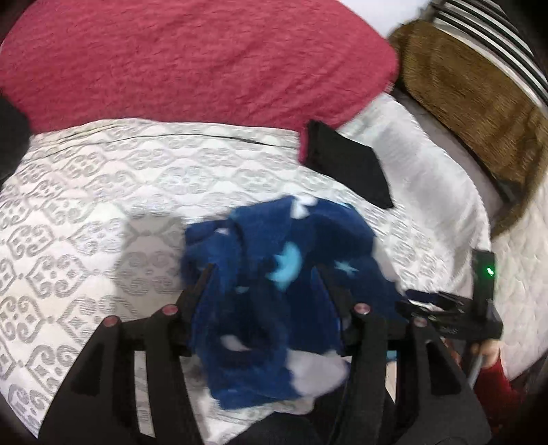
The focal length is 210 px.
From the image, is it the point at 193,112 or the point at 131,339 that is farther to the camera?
the point at 193,112

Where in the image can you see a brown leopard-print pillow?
[476, 96]

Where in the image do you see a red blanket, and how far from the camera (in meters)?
(188, 58), 0.321 meters

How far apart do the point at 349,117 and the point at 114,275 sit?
0.759 m

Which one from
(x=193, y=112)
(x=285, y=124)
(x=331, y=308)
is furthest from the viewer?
(x=285, y=124)

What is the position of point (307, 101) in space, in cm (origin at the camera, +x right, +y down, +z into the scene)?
(11.3, -33.8, 51.5)

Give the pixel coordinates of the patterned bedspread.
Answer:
(85,205)

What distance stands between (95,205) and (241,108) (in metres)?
0.389

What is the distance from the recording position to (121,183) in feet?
0.926

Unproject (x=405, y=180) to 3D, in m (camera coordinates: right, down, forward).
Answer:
(0.463, -0.137, 0.588)

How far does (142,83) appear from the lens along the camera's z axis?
1.024 feet

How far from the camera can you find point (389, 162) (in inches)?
24.61

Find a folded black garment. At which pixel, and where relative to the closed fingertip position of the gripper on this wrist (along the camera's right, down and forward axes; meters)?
(346, 168), offset (0.211, -0.178, 0.393)

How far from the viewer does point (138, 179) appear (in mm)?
304

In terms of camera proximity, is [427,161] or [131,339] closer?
[131,339]

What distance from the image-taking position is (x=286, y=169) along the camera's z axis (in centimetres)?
46.2

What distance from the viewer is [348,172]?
0.518m

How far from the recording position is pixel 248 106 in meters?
0.462

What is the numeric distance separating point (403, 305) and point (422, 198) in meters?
0.519

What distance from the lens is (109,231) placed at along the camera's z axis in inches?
8.78

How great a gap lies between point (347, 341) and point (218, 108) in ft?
1.652
